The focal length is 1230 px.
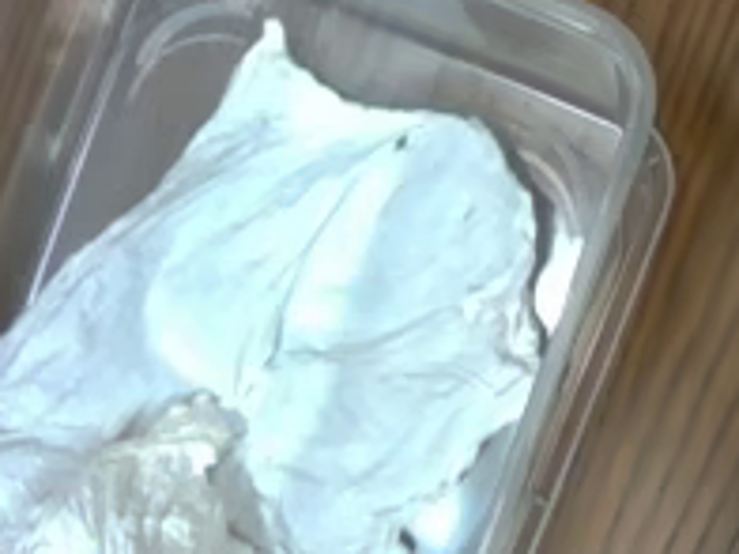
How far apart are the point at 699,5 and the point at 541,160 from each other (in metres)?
0.07

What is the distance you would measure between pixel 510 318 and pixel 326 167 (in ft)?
0.23

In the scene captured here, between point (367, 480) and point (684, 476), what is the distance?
0.09 meters

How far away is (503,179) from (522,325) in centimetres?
4.3

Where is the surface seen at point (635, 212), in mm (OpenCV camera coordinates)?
(80, -19, 359)

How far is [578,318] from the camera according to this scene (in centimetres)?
35.2

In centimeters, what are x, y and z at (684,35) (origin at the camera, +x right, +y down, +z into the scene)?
(9.4, -7.2, 35.7)

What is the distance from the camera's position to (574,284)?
0.35m

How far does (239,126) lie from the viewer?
38.3 cm

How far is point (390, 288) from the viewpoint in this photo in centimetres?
36.9

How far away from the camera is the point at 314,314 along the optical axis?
376 millimetres

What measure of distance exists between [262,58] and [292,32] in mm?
13

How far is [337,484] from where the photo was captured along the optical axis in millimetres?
371

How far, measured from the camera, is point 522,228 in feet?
1.16

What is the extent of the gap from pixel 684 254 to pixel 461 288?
67 millimetres

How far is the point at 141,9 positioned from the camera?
0.40 metres

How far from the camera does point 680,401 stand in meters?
0.36

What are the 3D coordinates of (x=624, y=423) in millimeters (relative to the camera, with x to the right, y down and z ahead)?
(77, 44, 361)
